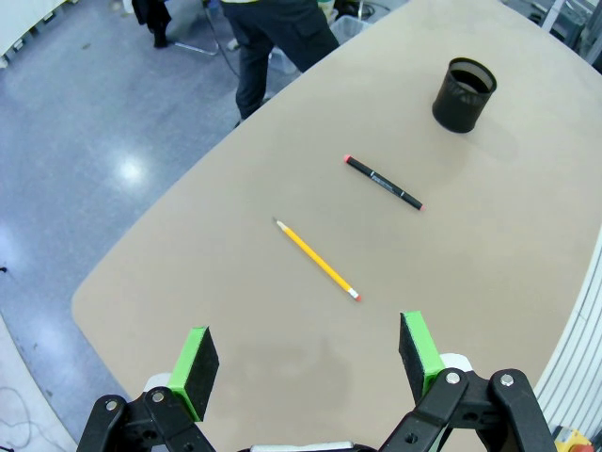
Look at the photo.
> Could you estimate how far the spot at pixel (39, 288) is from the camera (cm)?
141.9
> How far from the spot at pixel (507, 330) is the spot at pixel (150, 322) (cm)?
49.4
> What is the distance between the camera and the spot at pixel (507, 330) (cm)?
40.2
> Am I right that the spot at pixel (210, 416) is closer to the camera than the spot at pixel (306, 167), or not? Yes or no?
Yes.
